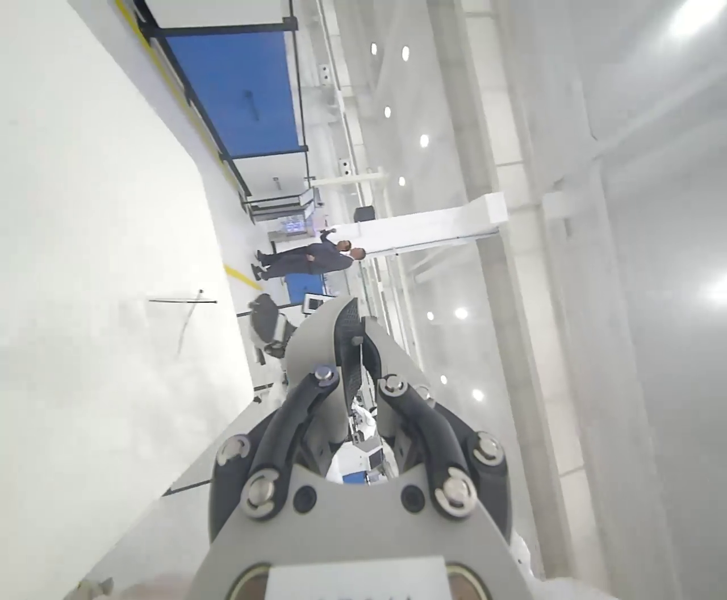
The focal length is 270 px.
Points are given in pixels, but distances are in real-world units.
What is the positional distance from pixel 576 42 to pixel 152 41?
3226 mm

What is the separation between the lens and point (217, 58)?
173.2cm

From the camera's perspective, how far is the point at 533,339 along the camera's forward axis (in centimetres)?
265.8

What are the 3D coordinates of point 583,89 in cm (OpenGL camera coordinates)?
(191.1, 190.6, -207.1)

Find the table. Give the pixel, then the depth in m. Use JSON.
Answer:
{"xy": [84, 228], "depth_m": 0.258}

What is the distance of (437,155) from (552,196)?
4.649ft

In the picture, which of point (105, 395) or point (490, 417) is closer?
point (105, 395)

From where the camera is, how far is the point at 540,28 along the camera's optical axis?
7.347 feet

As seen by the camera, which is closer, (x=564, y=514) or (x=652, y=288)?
(x=652, y=288)

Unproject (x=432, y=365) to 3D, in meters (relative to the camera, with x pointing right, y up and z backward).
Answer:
(1.289, -0.859, -4.450)

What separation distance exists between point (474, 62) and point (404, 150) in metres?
1.415

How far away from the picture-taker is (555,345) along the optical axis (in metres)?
2.678

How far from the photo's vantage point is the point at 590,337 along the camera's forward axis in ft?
7.961

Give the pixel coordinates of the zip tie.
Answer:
[183,300]

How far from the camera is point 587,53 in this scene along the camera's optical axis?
195.7 cm

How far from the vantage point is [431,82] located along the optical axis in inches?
121.18

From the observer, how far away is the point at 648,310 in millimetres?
1953

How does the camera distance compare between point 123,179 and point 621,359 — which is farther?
point 621,359

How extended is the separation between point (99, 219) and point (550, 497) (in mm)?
4225
